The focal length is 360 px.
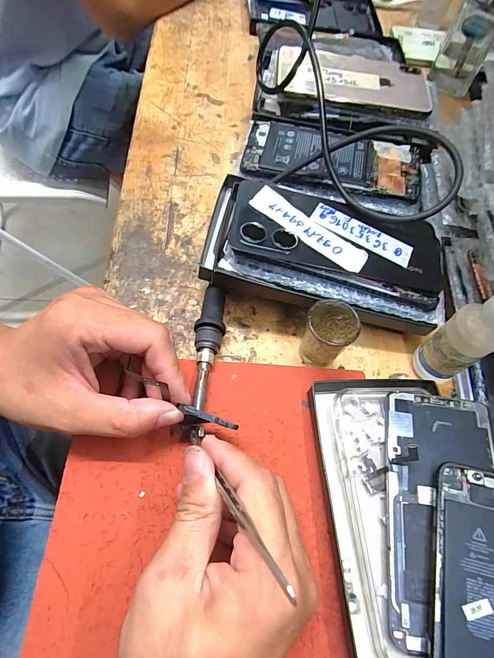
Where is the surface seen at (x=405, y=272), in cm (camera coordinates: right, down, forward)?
(11.9, -3.9, 26.7)

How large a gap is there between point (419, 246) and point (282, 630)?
0.26 m

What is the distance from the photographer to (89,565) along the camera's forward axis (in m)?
0.20

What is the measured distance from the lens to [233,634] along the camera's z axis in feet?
0.40

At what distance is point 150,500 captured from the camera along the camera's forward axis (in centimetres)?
21.9

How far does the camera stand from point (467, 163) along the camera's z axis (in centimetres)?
31.0

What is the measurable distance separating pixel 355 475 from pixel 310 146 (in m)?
0.29

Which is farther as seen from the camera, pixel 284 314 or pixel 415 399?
pixel 284 314

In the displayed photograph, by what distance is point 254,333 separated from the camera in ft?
0.95

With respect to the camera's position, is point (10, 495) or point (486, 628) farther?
point (10, 495)

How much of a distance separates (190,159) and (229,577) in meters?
0.37

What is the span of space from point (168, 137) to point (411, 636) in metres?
0.45

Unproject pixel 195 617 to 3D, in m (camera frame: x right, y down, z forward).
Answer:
(-0.020, 0.113, 0.128)

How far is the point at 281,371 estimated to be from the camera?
0.27 meters

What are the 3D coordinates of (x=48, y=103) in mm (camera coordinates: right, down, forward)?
(-314, -354, 642)

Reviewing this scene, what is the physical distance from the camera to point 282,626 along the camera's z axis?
0.410 feet

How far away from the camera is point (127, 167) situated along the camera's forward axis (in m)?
0.37

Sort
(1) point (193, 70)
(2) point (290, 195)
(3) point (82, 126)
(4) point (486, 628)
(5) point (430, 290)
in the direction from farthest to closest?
(3) point (82, 126) > (1) point (193, 70) > (2) point (290, 195) > (5) point (430, 290) > (4) point (486, 628)

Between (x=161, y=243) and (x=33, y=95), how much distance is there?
1.614 ft

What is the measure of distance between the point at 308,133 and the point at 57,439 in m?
0.38

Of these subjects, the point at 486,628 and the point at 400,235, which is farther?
the point at 400,235

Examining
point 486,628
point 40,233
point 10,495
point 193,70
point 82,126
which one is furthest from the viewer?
point 40,233

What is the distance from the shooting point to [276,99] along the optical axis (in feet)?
1.25
